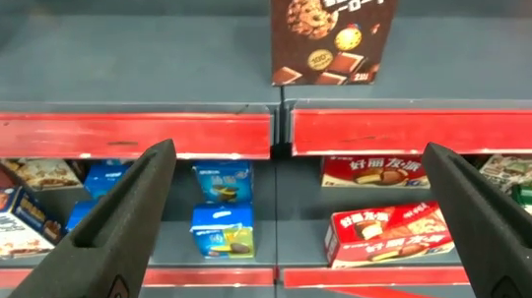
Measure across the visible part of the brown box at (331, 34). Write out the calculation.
True size ≈ 9.5 cm
Opposite edges: (272, 34), (387, 34)
Size in the image = 387 − 272 = 115 px
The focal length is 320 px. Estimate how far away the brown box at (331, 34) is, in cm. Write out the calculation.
Depth = focal length × true size / size in the image = 320 × 9.5 / 115 = 26.4 cm
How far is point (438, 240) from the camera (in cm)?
56.5
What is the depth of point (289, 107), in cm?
28.5
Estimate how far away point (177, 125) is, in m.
0.277
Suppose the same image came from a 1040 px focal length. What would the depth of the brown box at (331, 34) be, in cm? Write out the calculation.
Depth = focal length × true size / size in the image = 1040 × 9.5 / 115 = 85.9 cm
